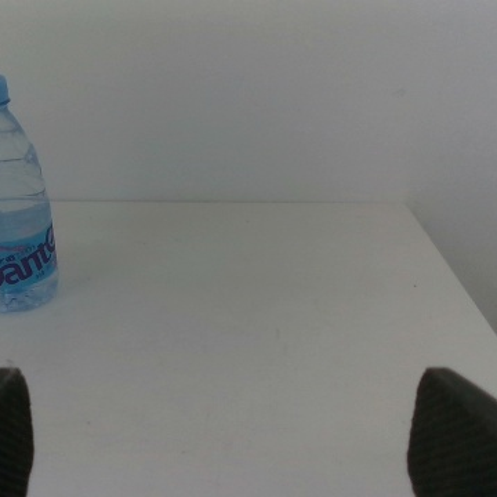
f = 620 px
How far do I shift left or right to line up with the bottle?
5.3 inches left
How far away along the pointing direction is the bottle from the gripper fingertips?
approximately 12.0 inches
